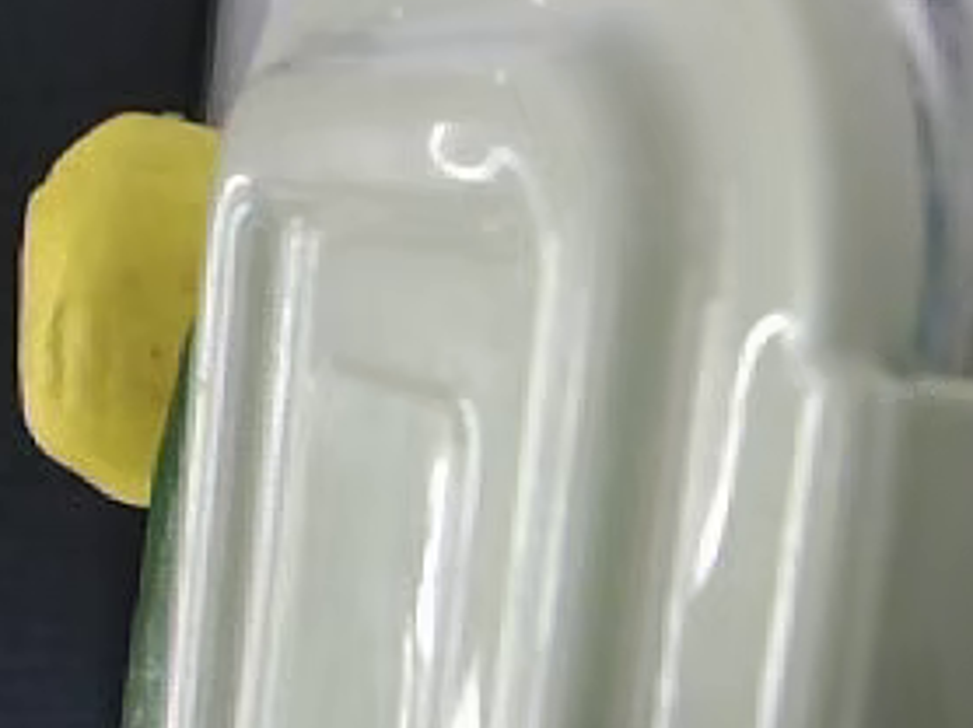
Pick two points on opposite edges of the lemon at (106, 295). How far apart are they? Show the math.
Actual size: about 6.1 cm
Opposite edges: (85, 478), (129, 113)
Size in pixels = sqrt((129 - 85)^2 + (478 - 113)^2) = 368 px
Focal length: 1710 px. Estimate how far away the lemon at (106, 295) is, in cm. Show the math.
Distance from the camera = focal length * actual size / size in pixels = 1710 * 6.1 / 368 = 28.3 cm
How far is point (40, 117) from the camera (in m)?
0.322
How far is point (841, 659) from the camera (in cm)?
8.9
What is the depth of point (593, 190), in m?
0.097
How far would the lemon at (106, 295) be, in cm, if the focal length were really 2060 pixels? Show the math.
Distance from the camera = focal length * actual size / size in pixels = 2060 * 6.1 / 368 = 34.1 cm
